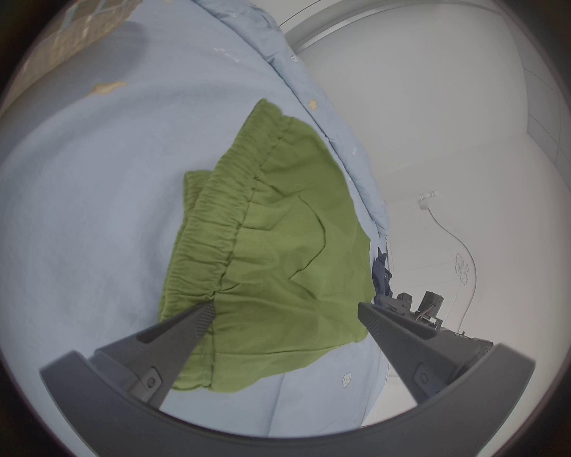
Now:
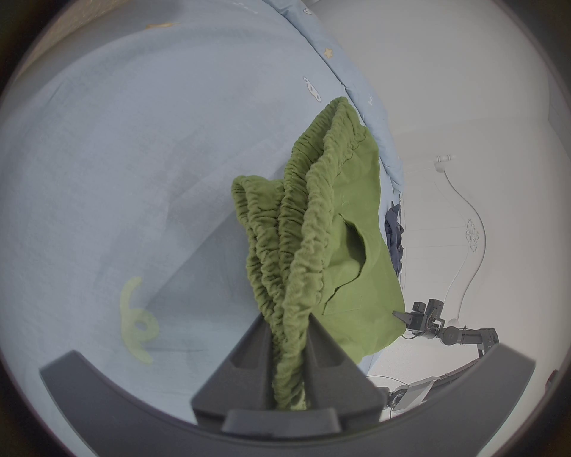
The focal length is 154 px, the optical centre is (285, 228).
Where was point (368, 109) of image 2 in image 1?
[352, 159]
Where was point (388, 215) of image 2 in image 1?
[374, 266]
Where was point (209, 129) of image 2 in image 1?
[146, 247]
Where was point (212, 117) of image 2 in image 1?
[150, 228]
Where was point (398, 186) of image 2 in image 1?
[384, 230]
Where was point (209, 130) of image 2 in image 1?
[146, 248]
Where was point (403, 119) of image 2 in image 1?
[385, 161]
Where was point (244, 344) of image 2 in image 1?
on the gripper
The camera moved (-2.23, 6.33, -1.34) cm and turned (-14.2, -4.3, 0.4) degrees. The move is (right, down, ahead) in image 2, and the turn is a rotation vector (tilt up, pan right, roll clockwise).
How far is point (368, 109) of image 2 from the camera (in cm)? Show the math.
Match in image 1: (352, 159)
Lens distortion: too large to triangulate
Depth: about 44.6 cm
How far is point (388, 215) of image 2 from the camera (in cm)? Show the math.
Match in image 1: (374, 266)
Lens distortion: too large to triangulate
Depth: about 52.6 cm
